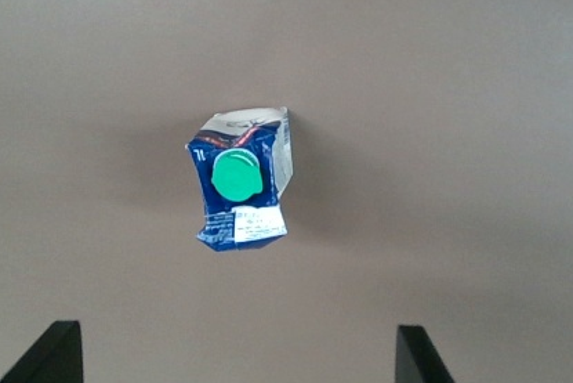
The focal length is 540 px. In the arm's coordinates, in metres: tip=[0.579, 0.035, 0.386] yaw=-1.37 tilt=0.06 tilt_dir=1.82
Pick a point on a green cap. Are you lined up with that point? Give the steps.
Green cap: at (238, 181)
Spot straight below the gripper: (278, 199)
Offset right in the picture ≈ -0.026 m
Offset up in the picture ≈ 0.012 m
Picture right, in the arm's axes = (cos(yaw), sin(yaw)) = (cos(-1.37), sin(-1.37)) = (0.199, -0.980)
Picture up, in the arm's axes = (-sin(yaw), cos(yaw)) = (0.980, 0.199)
Move = offset right × picture right + offset up × picture up = -0.026 × (0.199, -0.980) + 0.012 × (0.980, 0.199) = (0.007, 0.028) m
New position = tip + move = (0.579, 0.035) + (0.007, 0.028) = (0.586, 0.063) m
Distance to move = √(0.007² + 0.028²) = 0.029 m
Lined up (within 0.02 m)? 0.029 ≥ 0.02, so no
